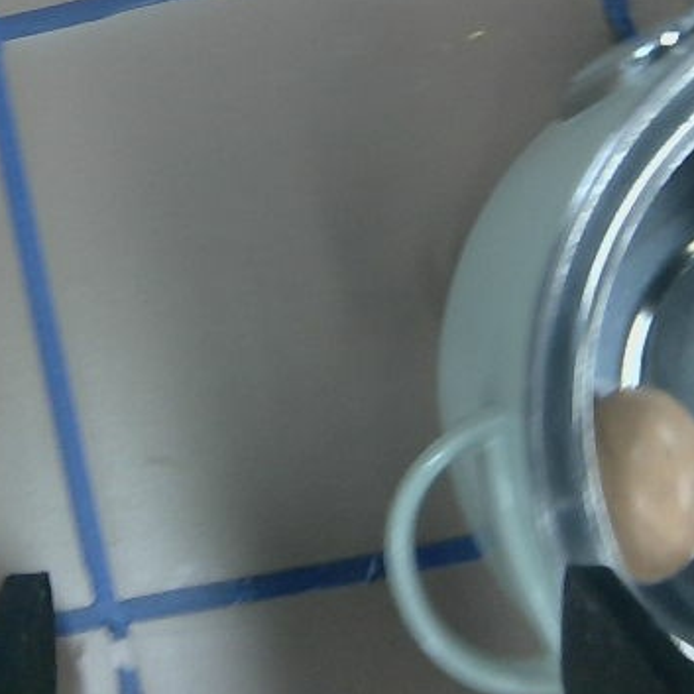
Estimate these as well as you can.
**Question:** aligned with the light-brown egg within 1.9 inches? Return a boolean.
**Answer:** False

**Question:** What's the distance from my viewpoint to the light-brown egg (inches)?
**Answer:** 10.6 inches

